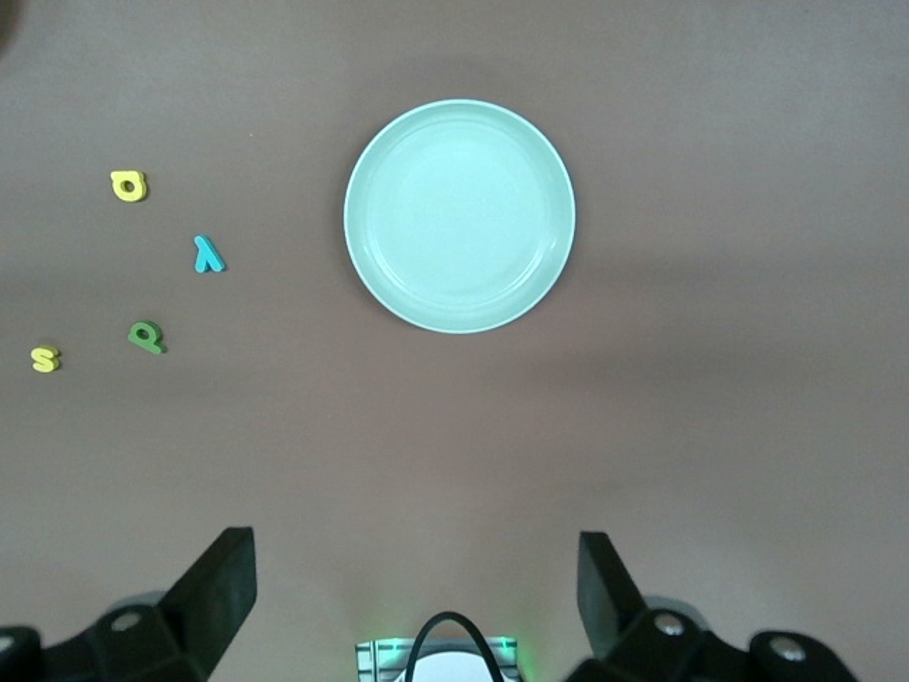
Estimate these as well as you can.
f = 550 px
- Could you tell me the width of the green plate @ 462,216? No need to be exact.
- The real-world width of the green plate @ 462,216 is close to 20 centimeters.
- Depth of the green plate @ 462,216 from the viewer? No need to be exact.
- From the viewpoint of this photo, the green plate @ 462,216 is 49 centimeters away.
